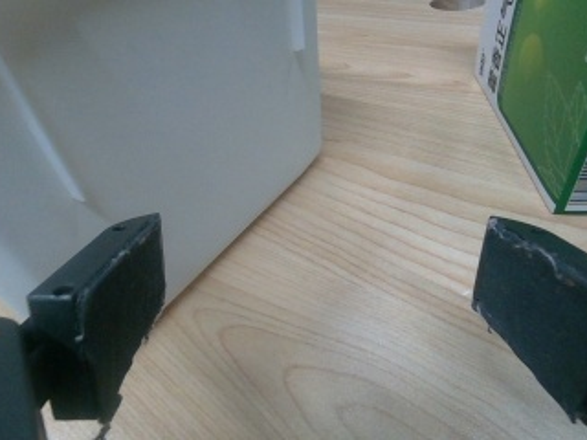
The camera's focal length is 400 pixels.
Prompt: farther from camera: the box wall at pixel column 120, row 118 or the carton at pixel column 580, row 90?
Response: carton

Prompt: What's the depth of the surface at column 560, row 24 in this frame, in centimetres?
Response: 16.0

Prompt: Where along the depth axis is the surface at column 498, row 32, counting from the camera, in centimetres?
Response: 22.5

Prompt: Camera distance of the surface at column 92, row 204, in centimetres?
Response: 11.1

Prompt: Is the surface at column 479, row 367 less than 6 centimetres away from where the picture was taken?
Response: no

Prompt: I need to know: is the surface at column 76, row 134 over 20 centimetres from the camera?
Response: no

